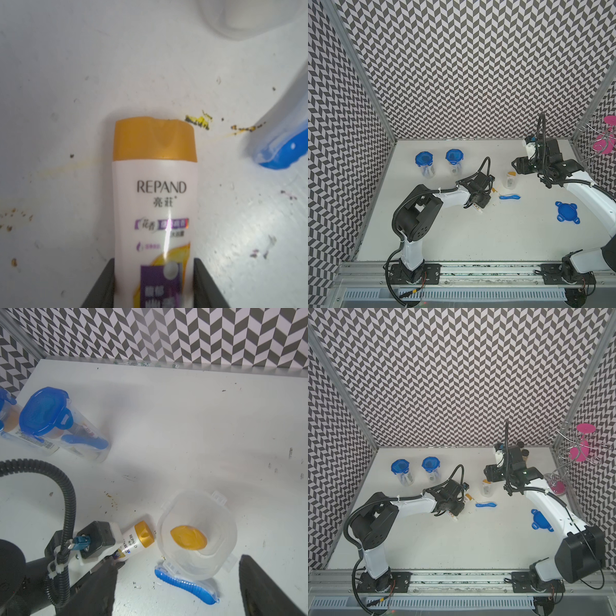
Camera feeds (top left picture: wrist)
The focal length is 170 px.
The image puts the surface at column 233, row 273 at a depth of 9 cm.
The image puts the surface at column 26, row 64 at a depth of 11 cm.
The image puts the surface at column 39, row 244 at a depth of 10 cm.
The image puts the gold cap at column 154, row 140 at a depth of 8 cm.
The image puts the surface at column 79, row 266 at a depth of 9 cm.
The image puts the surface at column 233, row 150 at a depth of 10 cm.
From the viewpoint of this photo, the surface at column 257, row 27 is 11 cm away.
